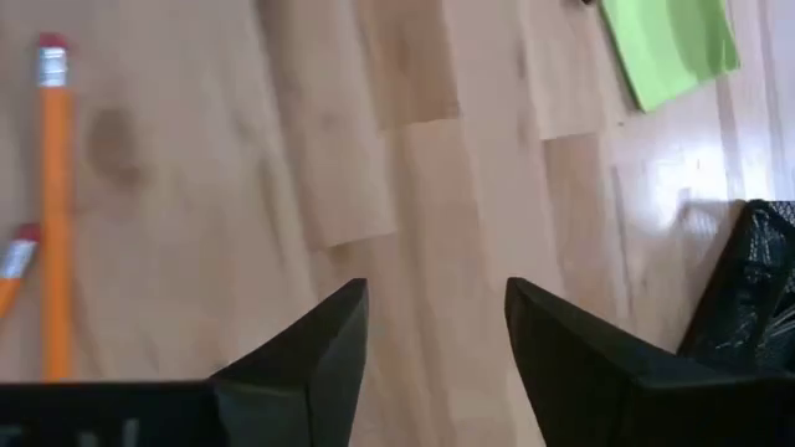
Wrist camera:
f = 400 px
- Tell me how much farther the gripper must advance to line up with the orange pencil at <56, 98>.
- 6.0 centimetres
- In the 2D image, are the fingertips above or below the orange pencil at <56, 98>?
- below
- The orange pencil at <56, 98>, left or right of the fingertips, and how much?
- left: 14.2 centimetres
